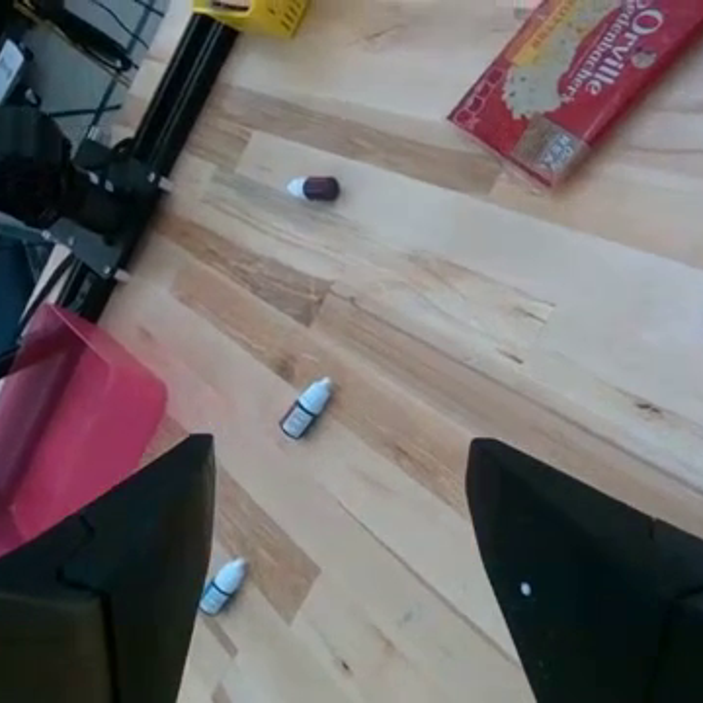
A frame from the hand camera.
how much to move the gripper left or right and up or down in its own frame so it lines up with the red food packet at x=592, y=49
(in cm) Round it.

It's 17 cm to the right and 9 cm up.

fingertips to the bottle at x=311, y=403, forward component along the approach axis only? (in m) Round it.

Around 0.31 m to go.

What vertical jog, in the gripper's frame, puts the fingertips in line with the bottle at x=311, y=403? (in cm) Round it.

For the arm to point straight at the bottle at x=311, y=403, its up/down shift in the gripper's frame is 13 cm down.

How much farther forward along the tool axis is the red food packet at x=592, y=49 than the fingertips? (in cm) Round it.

32 cm ahead.

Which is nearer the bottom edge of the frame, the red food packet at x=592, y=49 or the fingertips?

The fingertips are nearer the bottom of the frame than the red food packet at x=592, y=49.

